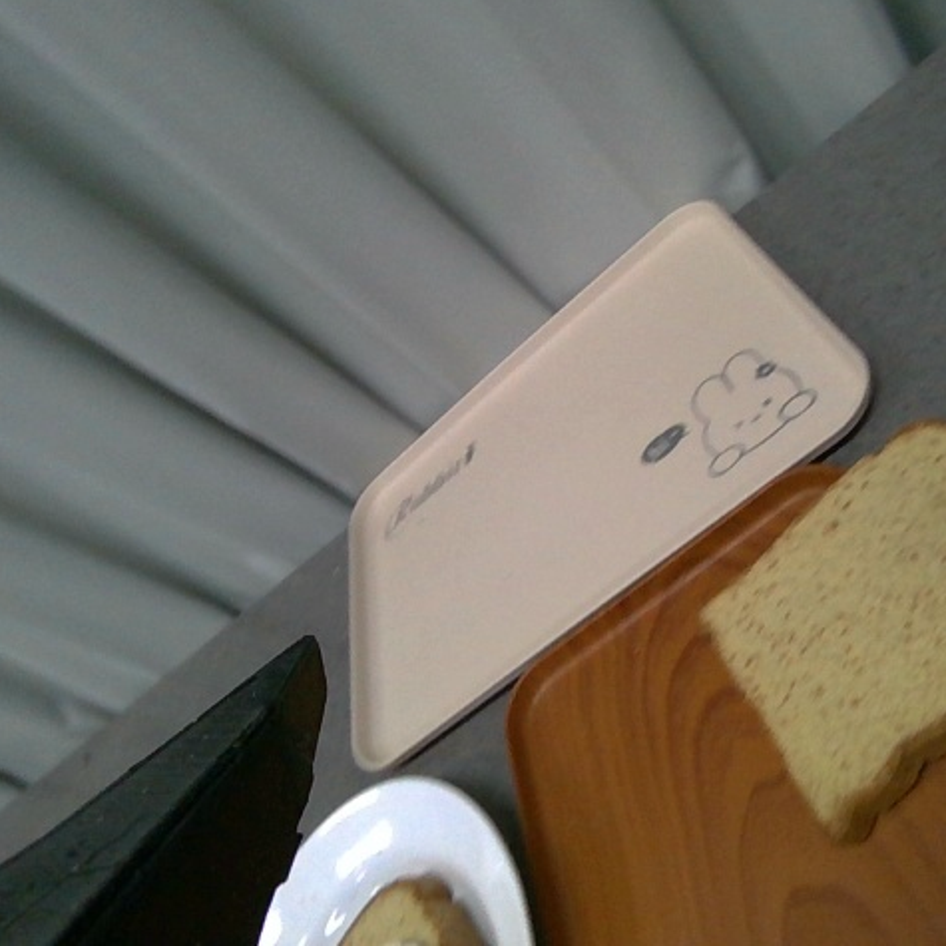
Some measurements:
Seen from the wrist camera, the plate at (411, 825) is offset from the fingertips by 3.6 inches to the left.
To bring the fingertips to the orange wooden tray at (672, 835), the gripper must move 1.4 inches to the right, 9.2 inches down and 5.5 inches forward.
